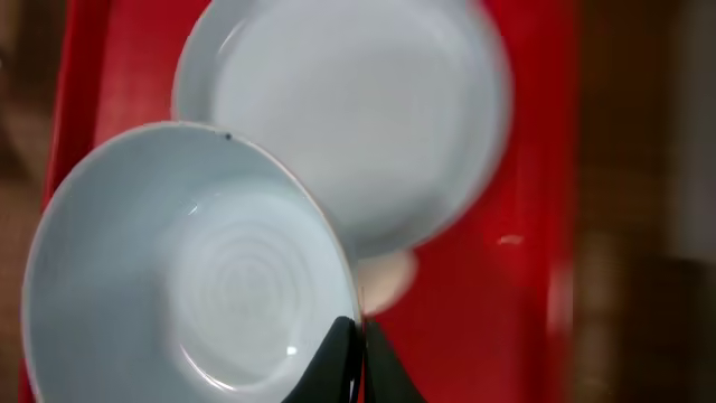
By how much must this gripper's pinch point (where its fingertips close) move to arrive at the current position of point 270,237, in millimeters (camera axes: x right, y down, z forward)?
(-31, -21, 38)

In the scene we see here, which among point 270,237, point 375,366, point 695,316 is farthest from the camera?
point 695,316

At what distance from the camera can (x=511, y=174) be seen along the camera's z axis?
217mm

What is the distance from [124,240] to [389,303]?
0.141 meters

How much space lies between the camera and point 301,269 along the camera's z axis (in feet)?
0.429

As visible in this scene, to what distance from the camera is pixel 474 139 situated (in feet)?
0.673

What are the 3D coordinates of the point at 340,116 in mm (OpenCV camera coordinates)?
(-9, -51, 222)

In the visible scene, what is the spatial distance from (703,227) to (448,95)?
0.170 metres

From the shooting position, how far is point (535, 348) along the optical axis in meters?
0.208

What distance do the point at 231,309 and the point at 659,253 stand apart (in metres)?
0.240

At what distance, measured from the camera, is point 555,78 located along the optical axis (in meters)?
0.220

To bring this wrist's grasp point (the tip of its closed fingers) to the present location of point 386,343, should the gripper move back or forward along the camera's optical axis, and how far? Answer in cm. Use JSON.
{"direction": "back", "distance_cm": 2.1}

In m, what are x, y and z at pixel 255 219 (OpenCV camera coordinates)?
(-0.036, 0.007, 0.134)

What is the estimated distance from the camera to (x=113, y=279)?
0.130 meters

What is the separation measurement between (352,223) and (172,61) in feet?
0.517

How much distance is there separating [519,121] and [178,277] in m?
0.202

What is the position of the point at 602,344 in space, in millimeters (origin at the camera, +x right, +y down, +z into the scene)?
(145, 84, 210)

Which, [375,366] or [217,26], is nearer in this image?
[375,366]

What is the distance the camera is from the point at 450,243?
0.216m

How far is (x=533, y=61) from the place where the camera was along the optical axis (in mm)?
222

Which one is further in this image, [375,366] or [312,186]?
[312,186]

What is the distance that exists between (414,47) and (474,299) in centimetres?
15.5

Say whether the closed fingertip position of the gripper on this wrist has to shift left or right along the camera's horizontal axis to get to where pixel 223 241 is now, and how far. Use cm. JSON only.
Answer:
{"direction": "left", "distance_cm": 4.9}

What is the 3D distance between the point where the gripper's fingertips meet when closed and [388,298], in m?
0.121

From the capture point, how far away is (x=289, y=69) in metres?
0.226

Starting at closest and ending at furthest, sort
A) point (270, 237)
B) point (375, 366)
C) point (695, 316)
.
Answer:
point (375, 366) → point (270, 237) → point (695, 316)
